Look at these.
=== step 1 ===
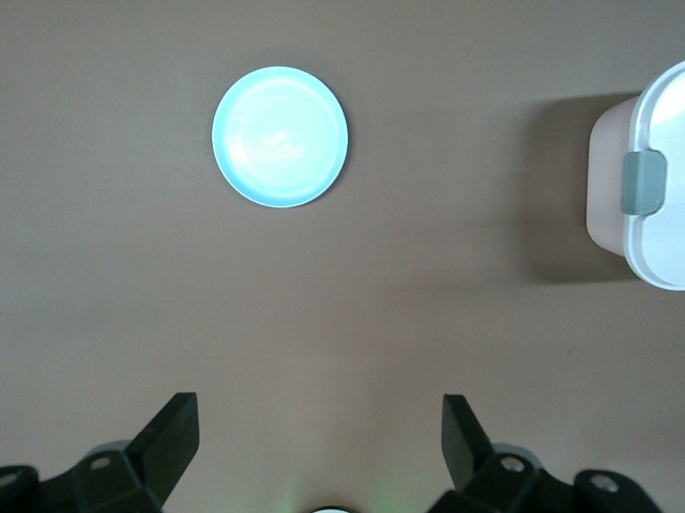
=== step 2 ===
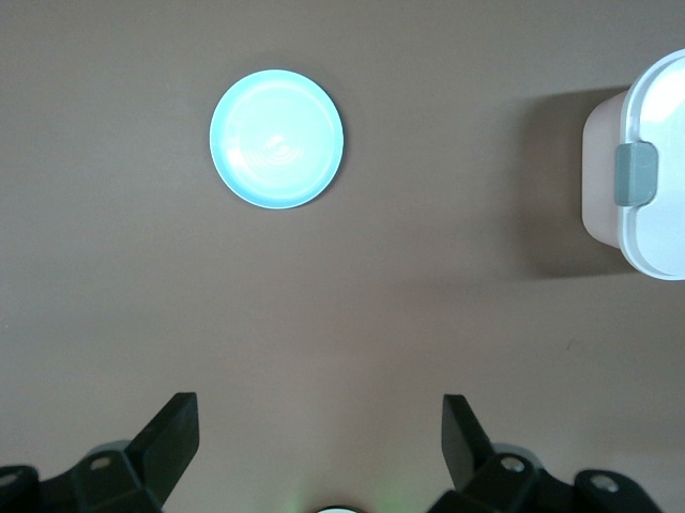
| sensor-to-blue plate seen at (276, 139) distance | 58 cm |
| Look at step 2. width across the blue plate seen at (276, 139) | 19 cm |
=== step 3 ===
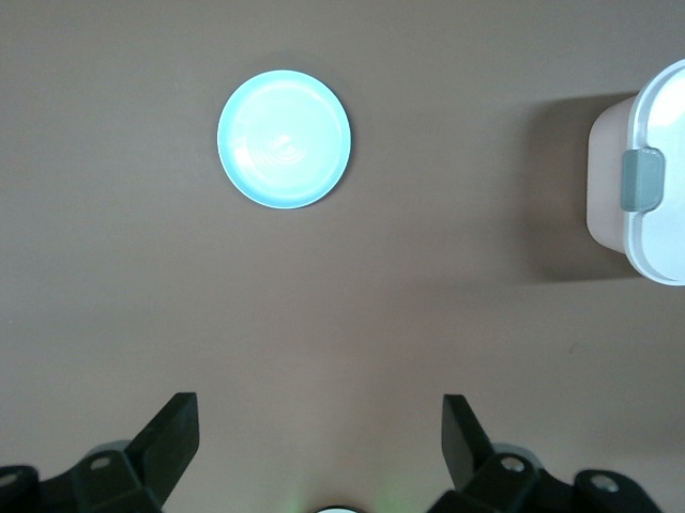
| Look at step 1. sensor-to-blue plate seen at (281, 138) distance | 57 cm |
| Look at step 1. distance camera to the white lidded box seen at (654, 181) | 42 cm |
